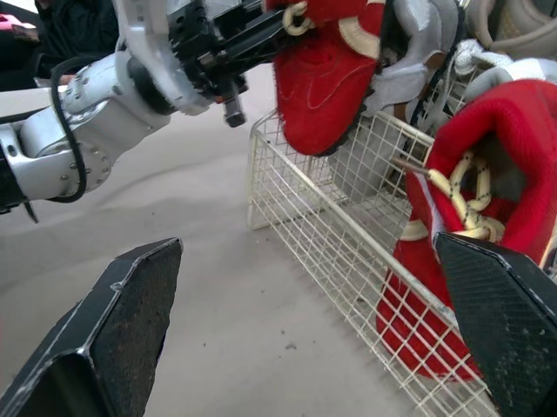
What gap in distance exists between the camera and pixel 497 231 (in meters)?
0.141

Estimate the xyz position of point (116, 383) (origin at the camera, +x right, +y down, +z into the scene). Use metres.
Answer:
(-0.030, 0.032, 0.062)

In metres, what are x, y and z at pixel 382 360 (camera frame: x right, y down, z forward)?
(0.069, 0.099, 0.223)

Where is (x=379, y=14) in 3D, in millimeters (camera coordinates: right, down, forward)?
(53, -102, 174)

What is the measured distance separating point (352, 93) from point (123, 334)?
7.17 inches

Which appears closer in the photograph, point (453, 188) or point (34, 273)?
point (453, 188)

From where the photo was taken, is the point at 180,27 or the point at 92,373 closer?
the point at 92,373

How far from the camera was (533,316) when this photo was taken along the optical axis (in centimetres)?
6.2

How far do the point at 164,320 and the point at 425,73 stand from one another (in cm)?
22.5

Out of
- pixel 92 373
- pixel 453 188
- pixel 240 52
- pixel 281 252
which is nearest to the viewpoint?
pixel 92 373

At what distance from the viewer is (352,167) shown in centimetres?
30.3

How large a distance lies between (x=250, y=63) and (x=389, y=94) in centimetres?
9.5

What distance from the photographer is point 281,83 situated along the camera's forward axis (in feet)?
0.721

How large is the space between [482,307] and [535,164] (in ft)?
0.212

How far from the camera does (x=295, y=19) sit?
18.0 centimetres

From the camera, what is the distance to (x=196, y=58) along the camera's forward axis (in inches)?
7.99

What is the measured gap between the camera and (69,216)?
30.4cm

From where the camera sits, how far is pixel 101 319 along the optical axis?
2.38 inches

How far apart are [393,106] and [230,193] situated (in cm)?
18.6

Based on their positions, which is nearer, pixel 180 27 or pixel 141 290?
pixel 141 290

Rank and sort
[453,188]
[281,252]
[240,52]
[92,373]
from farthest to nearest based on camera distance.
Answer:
[281,252] → [240,52] → [453,188] → [92,373]

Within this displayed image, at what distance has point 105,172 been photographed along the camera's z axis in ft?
0.871
